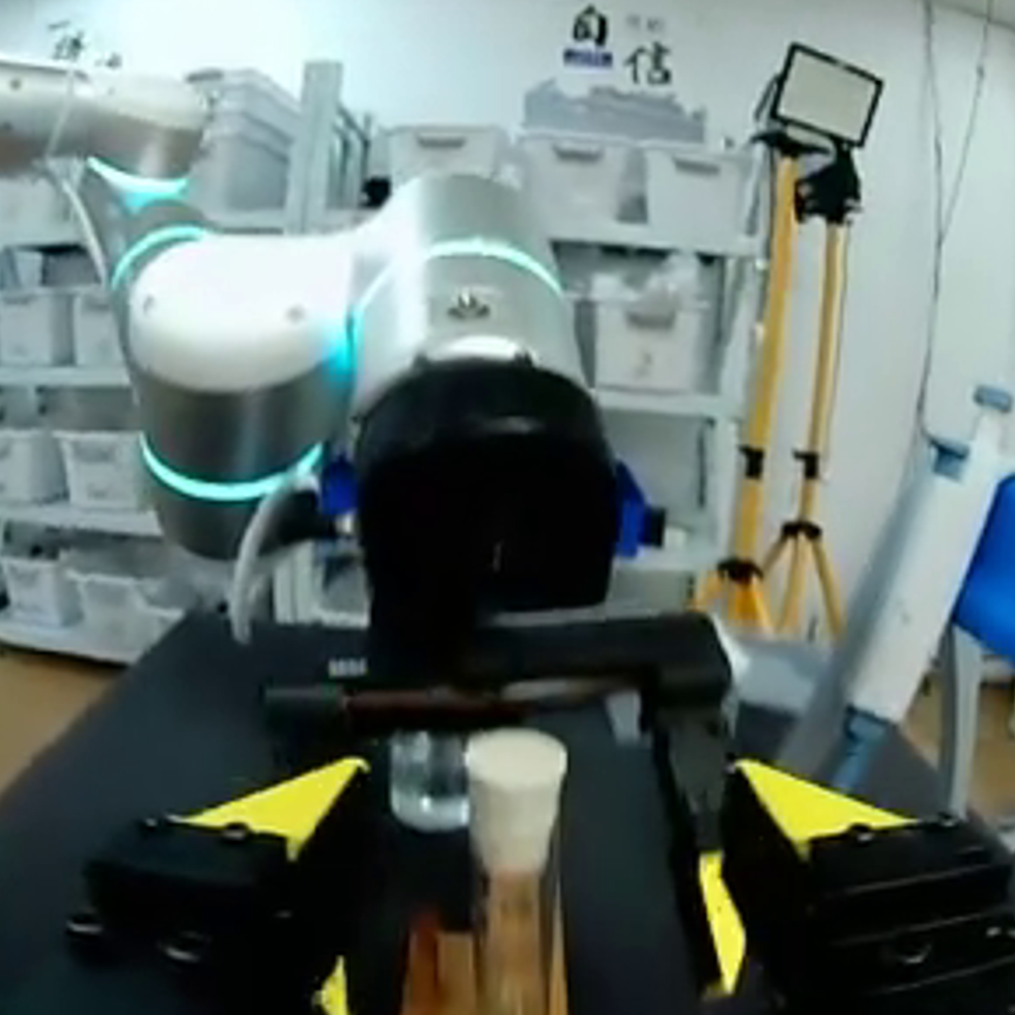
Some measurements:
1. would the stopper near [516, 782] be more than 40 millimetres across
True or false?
false
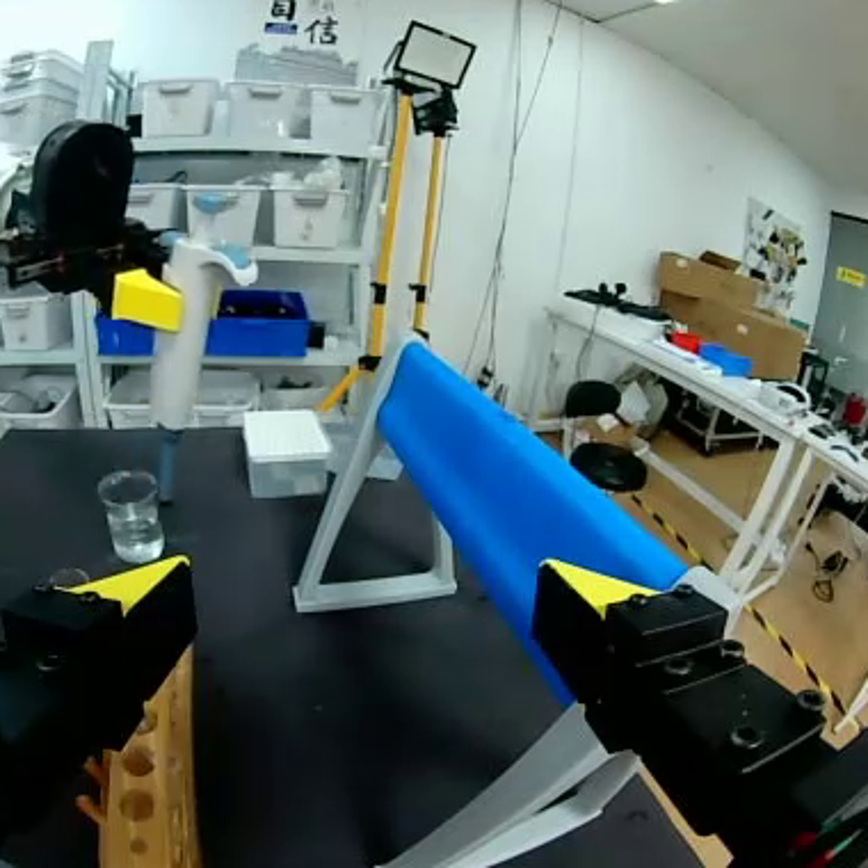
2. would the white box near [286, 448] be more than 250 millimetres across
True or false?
false
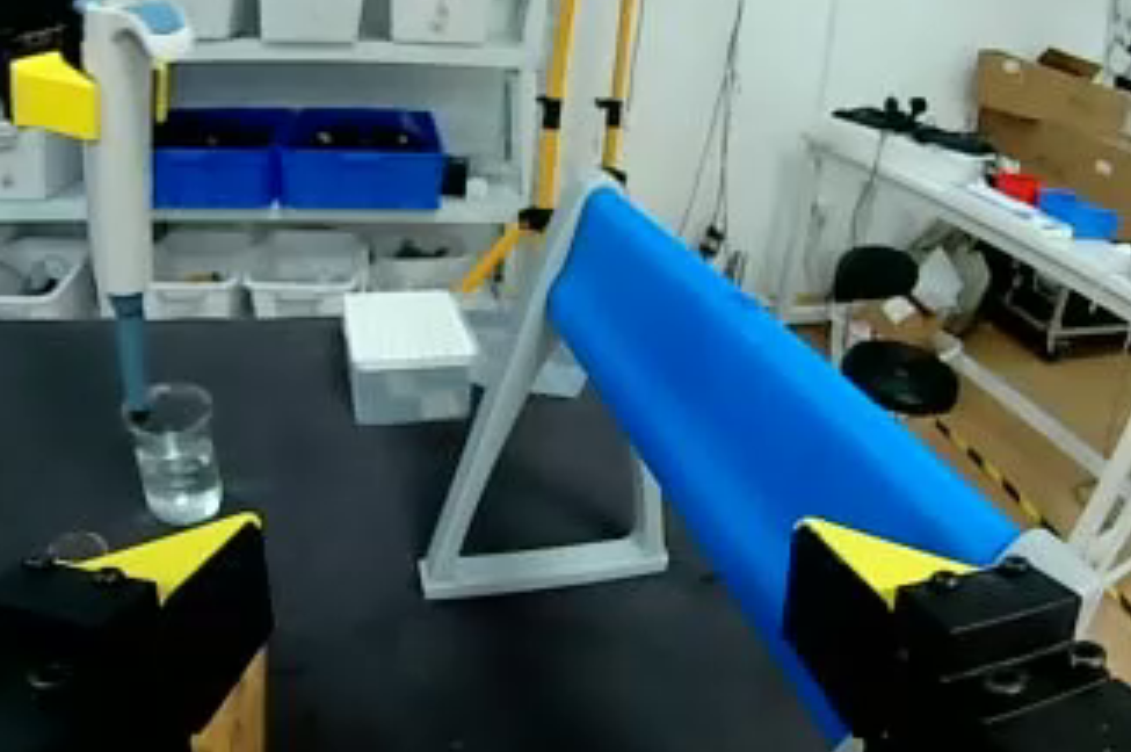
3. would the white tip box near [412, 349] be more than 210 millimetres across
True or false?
false
